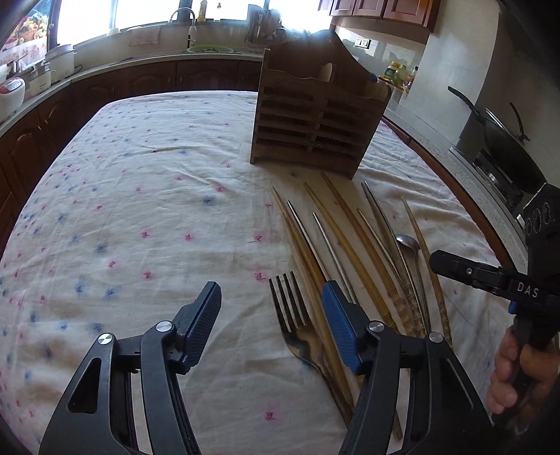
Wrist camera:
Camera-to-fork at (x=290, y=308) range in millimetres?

144 mm

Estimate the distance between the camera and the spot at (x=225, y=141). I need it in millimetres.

277 mm

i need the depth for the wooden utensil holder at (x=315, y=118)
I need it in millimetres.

210 mm

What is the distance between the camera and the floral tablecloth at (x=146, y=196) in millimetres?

186 mm

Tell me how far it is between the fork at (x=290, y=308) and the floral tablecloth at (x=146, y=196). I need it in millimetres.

166 mm

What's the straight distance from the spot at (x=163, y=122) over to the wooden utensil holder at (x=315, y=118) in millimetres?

251 mm

